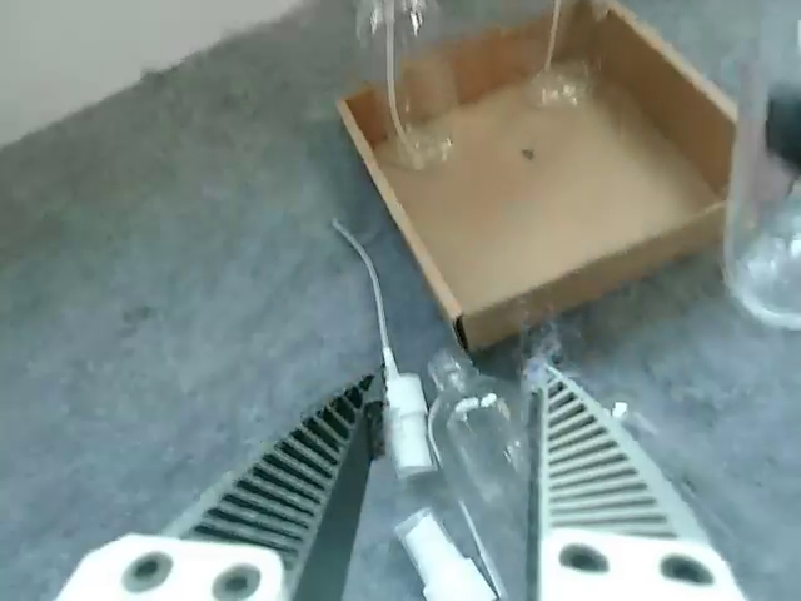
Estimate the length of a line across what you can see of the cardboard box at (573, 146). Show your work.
Physical size ≈ 15.3 cm
Edge pixels: (401, 229), (709, 82)
Apparent size = √((709 - 401)² + (229 - 82)²) = 341 px
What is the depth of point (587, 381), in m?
0.245
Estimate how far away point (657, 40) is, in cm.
27.2
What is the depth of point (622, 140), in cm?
29.7
